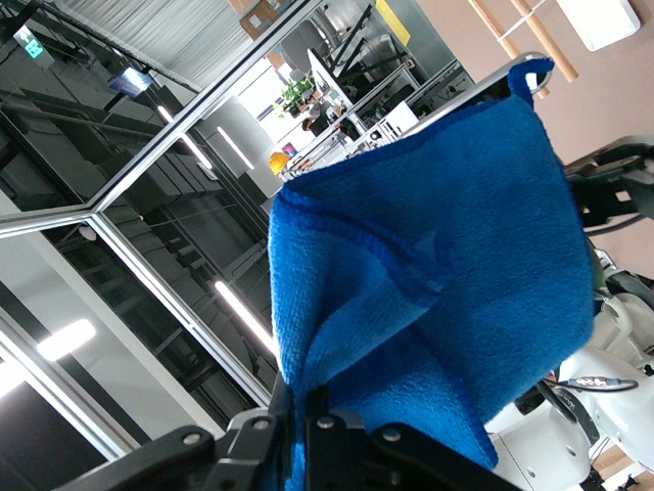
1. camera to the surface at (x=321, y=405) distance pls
That's 13.1 cm.
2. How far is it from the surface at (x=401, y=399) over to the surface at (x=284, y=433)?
Approximately 5.6 cm.
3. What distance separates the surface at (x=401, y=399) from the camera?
I'd say 15.6 cm.
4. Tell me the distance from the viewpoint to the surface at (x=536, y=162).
The camera is 17.7 cm from the surface at (x=536, y=162).
